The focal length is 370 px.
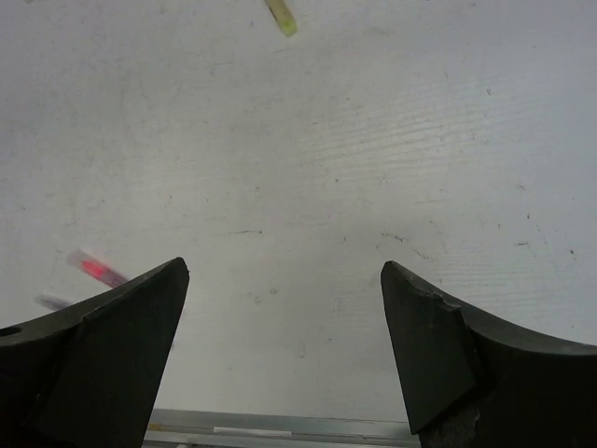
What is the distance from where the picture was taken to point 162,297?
4.99 inches

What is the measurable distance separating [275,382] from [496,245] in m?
0.20

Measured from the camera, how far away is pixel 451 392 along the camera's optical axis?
0.08 metres

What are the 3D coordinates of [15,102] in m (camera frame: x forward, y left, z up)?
(0.347, 0.272, 0.122)

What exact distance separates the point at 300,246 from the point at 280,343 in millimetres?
82

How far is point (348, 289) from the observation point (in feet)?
0.91

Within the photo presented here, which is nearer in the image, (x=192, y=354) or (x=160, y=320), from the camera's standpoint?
(x=160, y=320)

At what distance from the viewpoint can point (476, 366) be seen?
0.07m

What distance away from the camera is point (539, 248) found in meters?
0.24

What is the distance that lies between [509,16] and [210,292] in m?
0.29

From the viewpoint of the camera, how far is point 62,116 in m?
0.33

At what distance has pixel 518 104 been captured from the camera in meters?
0.23

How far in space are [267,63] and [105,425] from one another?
25.8cm

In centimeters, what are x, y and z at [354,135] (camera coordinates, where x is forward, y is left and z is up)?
(26.5, -4.0, 6.8)

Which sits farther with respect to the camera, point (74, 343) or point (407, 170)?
point (407, 170)

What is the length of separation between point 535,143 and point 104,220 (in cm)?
35.0

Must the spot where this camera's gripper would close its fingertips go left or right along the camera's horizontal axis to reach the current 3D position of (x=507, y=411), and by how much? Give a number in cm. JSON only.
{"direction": "right", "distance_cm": 4.3}

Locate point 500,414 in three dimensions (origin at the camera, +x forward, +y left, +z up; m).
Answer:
(0.066, -0.037, -0.034)

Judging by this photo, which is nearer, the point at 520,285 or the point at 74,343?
the point at 74,343

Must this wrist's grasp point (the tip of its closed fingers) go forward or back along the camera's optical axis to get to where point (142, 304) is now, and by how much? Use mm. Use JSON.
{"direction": "back", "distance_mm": 39}

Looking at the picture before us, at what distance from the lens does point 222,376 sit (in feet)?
1.03

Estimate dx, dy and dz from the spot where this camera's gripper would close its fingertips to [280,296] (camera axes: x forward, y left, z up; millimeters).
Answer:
(144, 9, -37)

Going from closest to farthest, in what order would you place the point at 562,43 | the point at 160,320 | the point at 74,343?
the point at 74,343 → the point at 160,320 → the point at 562,43

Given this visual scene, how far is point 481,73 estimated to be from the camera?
0.24 m

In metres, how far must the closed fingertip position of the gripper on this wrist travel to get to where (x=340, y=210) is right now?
0.13

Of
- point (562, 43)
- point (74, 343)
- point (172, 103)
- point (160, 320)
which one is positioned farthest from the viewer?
point (172, 103)

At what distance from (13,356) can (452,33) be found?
0.917 feet
